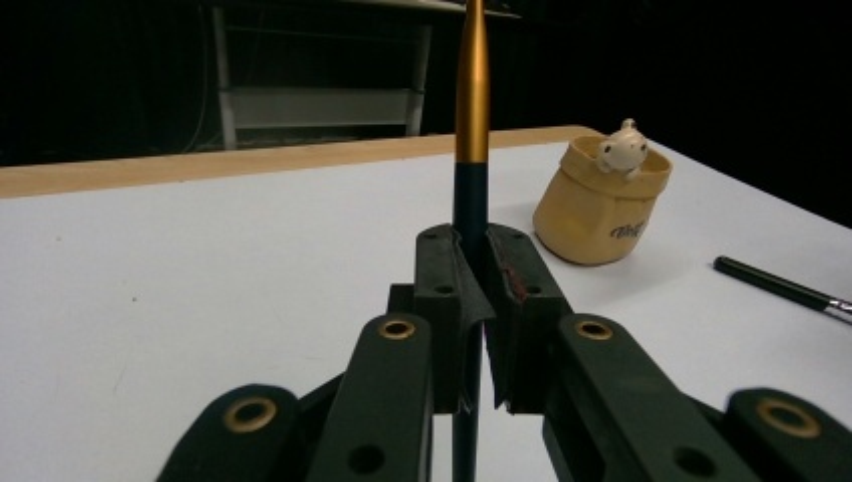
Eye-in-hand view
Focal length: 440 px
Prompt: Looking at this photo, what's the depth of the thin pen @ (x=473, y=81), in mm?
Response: About 82 mm from the camera.

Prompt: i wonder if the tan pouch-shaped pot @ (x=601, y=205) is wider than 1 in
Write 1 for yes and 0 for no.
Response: 1

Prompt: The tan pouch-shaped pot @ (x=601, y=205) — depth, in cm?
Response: Roughly 29.8 cm from the viewpoint.

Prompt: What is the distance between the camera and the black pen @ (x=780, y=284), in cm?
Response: Roughly 32.5 cm.

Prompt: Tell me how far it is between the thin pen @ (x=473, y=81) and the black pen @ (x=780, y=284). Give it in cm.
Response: Around 35.9 cm, point to point.

